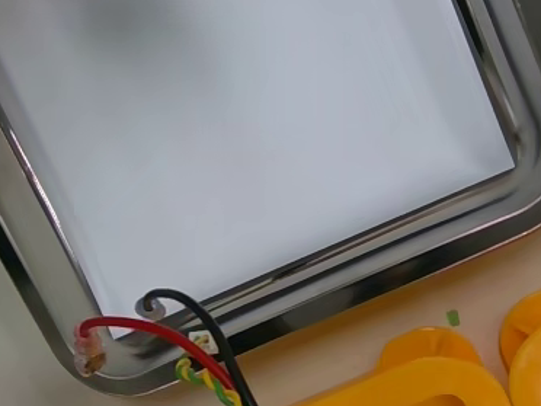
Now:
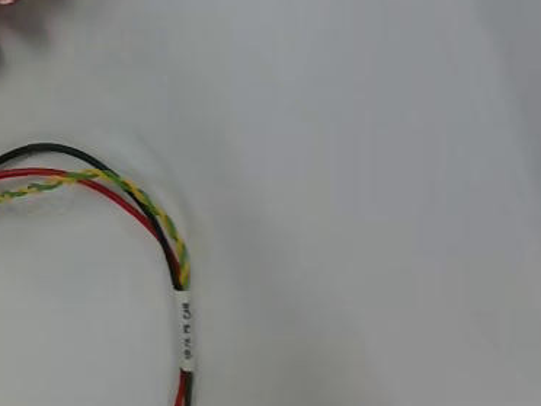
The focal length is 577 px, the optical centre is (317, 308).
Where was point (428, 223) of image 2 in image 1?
[318, 19]
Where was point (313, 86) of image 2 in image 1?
out of view
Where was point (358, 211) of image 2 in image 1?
[274, 14]
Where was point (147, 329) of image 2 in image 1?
[152, 102]
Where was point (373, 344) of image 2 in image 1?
[289, 106]
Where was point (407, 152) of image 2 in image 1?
out of view
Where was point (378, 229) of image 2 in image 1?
[287, 25]
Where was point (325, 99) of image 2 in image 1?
out of view
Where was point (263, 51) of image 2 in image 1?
out of view
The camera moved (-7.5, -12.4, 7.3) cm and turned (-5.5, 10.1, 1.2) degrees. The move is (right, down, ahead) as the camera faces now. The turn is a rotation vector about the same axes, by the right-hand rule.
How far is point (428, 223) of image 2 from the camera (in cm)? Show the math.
Same point in image 1: (318, 19)
Lens distortion: small
With the camera's turn undone = (318, 19) rotated by (5.5, -10.1, -1.2) degrees = (205, -59)
Parallax in y = -59 − 223 = -282 px
Pixels from centre = -59 − 308 = -367 px
Depth = (focal length × move down − pixels from centre × move ahead) ÷ parallax = (577 × (-12.4) − (-367) × 7.3) ÷ (-282) = (-7154.8 − (-2679.1)) ÷ (-282) = -4475.7 ÷ (-282) = 15.9 cm
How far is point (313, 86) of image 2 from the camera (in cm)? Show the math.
Same point in image 1: out of view, so can't triangulate
Depth ≈ 14.5 cm
